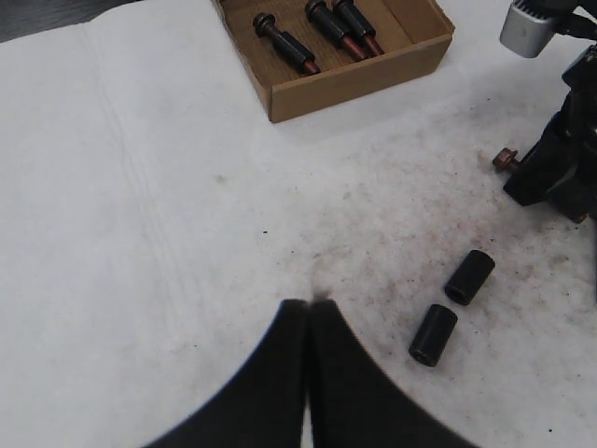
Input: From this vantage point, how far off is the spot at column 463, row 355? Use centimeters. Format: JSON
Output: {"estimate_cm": 28.5}
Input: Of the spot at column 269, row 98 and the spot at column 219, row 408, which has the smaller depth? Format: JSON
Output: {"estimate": "spot at column 219, row 408"}
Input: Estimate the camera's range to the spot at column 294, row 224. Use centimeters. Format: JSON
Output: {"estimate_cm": 32.0}
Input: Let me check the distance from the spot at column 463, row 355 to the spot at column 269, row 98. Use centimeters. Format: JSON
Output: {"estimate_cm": 21.5}
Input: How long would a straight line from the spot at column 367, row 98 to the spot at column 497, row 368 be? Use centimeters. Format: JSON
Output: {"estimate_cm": 21.7}
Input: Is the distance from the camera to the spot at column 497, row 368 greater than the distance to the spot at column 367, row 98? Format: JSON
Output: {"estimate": false}
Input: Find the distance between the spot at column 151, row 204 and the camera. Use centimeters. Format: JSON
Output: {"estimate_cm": 32.2}
